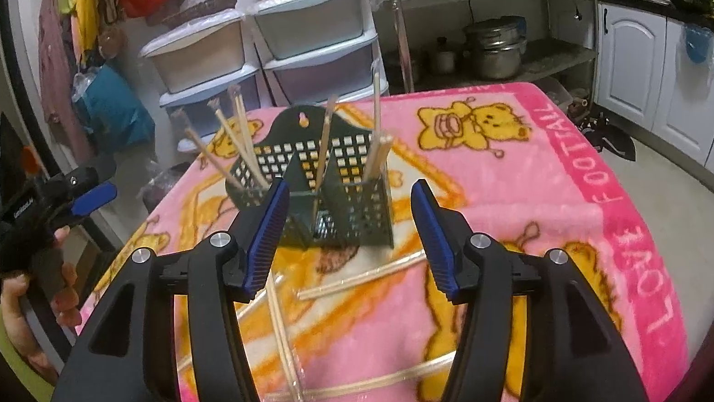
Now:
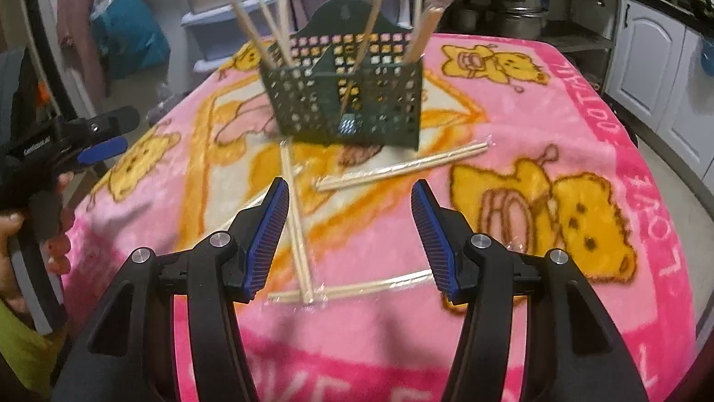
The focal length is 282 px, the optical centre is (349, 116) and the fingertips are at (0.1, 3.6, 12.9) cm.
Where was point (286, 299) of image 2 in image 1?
[280, 398]
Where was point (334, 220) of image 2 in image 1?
[316, 329]
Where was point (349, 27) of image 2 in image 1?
[310, 134]
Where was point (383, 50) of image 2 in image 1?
[347, 152]
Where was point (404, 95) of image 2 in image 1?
[371, 206]
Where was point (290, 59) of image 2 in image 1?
[257, 169]
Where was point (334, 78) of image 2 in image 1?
[300, 197]
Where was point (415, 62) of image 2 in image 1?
[376, 178]
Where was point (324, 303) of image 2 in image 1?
out of view
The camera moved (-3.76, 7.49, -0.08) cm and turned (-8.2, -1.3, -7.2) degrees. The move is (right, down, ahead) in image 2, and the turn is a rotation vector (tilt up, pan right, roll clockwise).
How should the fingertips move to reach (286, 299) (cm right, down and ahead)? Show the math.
In image 1: (280, 398)
Lens distortion: too large to triangulate
Estimated depth: about 18.2 cm
Right of the camera: about -4.9 cm
Down from the camera: about 14.2 cm
Offset = (right, down, depth) - fingertips = (-4.9, 14.2, 18.2) - (0.1, 3.6, 12.9) = (-5.0, 10.6, 5.3) cm
Between the fingers? no
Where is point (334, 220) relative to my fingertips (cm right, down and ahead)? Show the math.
In image 1: (316, 329)
Lens distortion: too large to triangulate
Estimated depth: about 24.7 cm
Right of the camera: about -1.4 cm
Down from the camera: about 9.6 cm
Offset = (right, down, depth) - fingertips = (-1.4, 9.6, 24.7) - (0.1, 3.6, 12.9) = (-1.5, 6.0, 11.8) cm
Between the fingers? no
